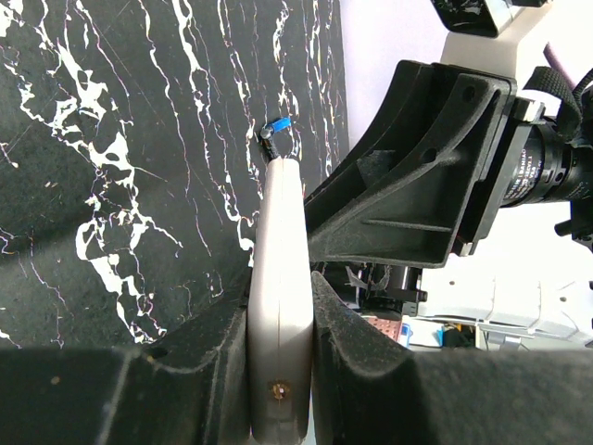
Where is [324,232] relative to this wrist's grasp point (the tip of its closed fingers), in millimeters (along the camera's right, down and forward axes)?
(20, -14, 55)

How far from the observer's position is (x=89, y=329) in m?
0.220

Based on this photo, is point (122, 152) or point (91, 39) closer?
point (91, 39)

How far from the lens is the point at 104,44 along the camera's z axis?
0.215 metres

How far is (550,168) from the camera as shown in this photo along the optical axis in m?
0.230

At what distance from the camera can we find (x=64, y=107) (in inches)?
7.70

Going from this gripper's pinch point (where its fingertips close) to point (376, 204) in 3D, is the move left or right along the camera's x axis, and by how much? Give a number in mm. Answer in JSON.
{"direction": "right", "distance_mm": 47}

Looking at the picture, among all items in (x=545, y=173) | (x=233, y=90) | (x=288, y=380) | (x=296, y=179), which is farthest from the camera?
(x=233, y=90)

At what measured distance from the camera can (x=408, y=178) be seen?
0.196m

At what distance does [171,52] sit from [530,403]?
0.286 meters

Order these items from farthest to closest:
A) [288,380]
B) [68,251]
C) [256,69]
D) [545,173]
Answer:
[256,69] → [545,173] → [68,251] → [288,380]

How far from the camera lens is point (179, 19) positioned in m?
0.270

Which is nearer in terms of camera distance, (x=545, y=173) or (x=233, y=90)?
(x=545, y=173)

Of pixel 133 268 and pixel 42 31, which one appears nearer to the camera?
pixel 42 31

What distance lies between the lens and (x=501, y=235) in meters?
0.753

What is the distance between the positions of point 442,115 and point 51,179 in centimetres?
19.2

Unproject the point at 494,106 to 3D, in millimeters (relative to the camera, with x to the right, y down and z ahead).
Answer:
(91, -54, 186)

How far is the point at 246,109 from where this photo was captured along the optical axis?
1.202 feet

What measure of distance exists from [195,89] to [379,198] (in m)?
0.170

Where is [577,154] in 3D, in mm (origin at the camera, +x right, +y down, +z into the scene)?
(164, -40, 235)

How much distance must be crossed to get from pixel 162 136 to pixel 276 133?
0.595 feet

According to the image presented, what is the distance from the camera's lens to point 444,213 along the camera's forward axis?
212mm

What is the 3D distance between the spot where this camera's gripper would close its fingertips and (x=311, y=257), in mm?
61

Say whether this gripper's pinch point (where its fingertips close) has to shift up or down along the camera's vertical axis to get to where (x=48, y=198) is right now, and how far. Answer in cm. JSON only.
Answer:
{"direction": "up", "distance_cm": 3.1}

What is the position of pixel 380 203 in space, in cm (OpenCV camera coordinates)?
(4.3, -1.0, 20.7)
